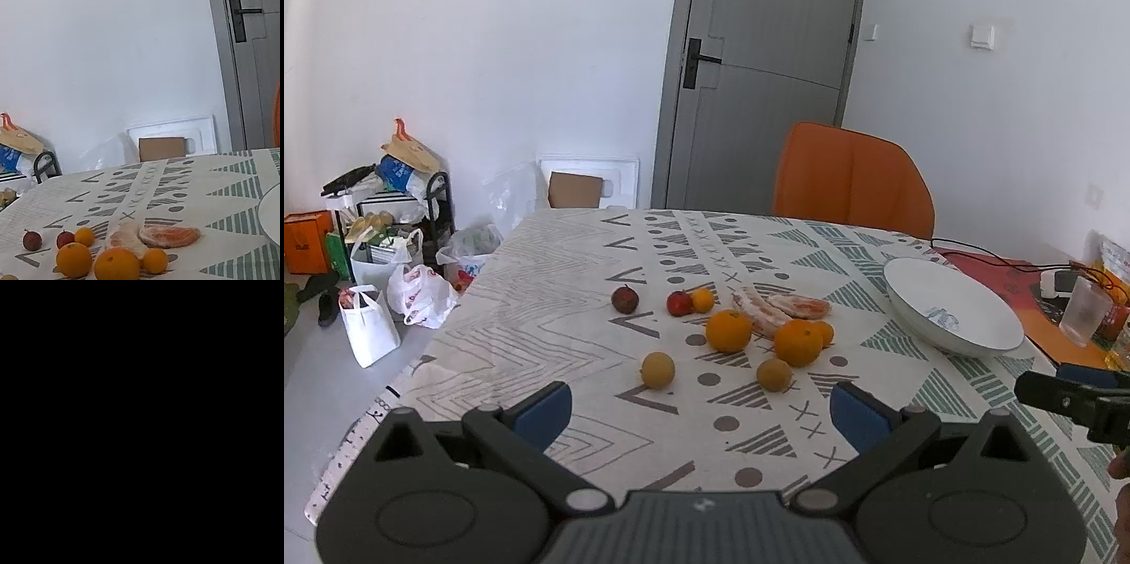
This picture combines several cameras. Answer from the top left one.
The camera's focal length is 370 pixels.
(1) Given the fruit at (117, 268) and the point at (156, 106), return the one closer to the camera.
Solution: fruit at (117, 268)
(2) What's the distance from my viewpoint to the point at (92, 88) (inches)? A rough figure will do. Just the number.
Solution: 76
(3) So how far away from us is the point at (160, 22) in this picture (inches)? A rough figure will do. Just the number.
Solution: 69
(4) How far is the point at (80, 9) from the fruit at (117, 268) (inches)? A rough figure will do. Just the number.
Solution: 69
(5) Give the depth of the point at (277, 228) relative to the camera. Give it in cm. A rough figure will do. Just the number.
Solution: 31
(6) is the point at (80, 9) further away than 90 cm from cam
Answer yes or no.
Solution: Yes.
